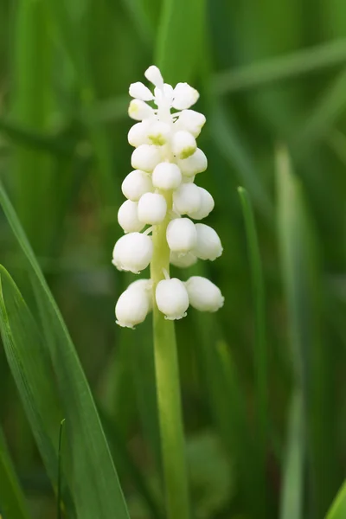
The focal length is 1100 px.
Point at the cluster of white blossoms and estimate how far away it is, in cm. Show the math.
Pixel: (164, 203)
Endpoints: (154, 66), (167, 317)
Size in pixels = sqrt((167 - 154)^2 + (317 - 66)^2) = 251 px
True size ≈ 2.5 cm
Distance = focal length * true size / size in pixels = 1100 * 2.5 / 251 = 11.0 cm
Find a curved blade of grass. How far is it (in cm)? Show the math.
Pixel: (259, 328)
Endpoints: (243, 188), (264, 481)
Size in pixels = sqrt((264 - 243)^2 + (481 - 188)^2) = 294 px
True size ≈ 3.6 cm
Distance = focal length * true size / size in pixels = 1100 * 3.6 / 294 = 13.5 cm
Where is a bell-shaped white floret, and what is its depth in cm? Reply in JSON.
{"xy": [132, 253], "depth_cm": 10.9}
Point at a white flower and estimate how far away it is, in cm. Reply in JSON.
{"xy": [132, 307], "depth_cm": 11.3}
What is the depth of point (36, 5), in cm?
17.6
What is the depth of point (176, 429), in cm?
12.0
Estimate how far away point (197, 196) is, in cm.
10.9
